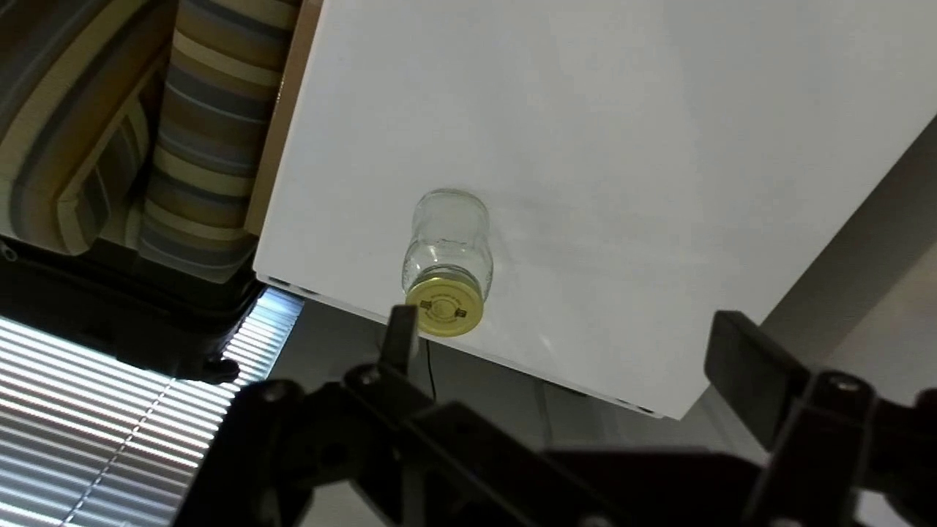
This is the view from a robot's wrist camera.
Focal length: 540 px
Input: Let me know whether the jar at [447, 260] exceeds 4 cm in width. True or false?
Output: True.
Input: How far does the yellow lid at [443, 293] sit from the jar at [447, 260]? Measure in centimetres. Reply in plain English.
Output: Roughly 2.8 cm.
